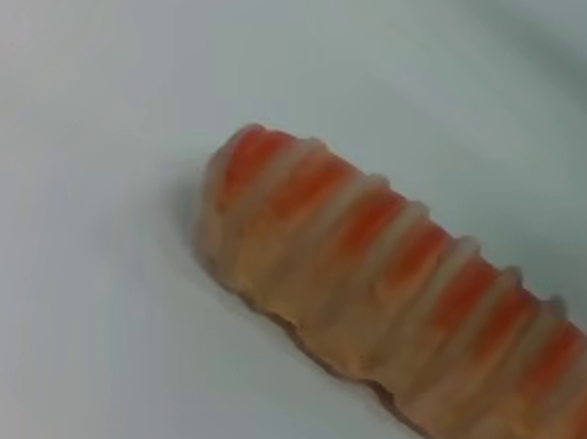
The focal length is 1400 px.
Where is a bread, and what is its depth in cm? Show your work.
Location: (417, 308)
Edge pixels: (366, 383), (469, 238)
Apparent size = sqrt((469 - 366)^2 + (383 - 238)^2) = 178 px
Physical size ≈ 4.9 cm
Distance from the camera = focal length * physical size / apparent size = 1400 * 4.9 / 178 = 38.5 cm
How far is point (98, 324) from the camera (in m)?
0.35
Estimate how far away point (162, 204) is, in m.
0.40
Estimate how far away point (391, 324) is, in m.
0.37
